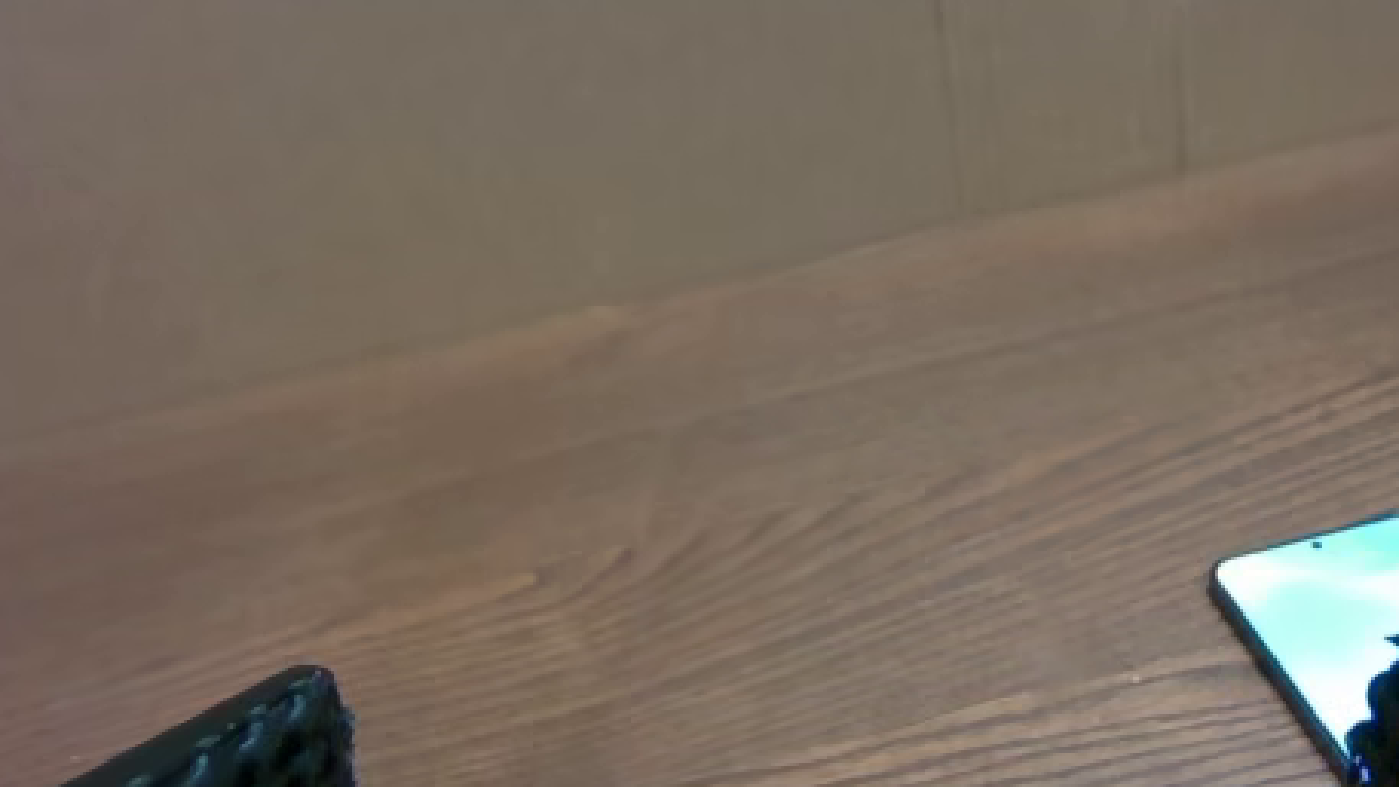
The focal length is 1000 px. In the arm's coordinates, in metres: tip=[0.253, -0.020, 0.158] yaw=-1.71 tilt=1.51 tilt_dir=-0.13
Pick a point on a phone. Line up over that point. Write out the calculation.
Phone: pixel (1360, 583)
Where the gripper would land: below the picture
Gap right in the picture ≈ 0.145 m
Gap up in the picture ≈ 0.171 m
Picture right, in the arm's axes = (cos(yaw), sin(yaw)) = (cos(-1.71), sin(-1.71)) = (-0.139, -0.990)
Picture up, in the arm's axes = (-sin(yaw), cos(yaw)) = (0.990, -0.139)
Move = gap right * picture right + gap up * picture up = 0.145 * (-0.139, -0.990) + 0.171 * (0.990, -0.139) = (0.149, -0.167) m
New position = tip + move = (0.253, -0.020) + (0.149, -0.167) = (0.402, -0.187) m
Length of the move = sqrt(0.149^2 + (-0.167)^2) = 0.224 m
Lined up to begin with (within 0.02 m)? 0.224 >= 0.02, so no
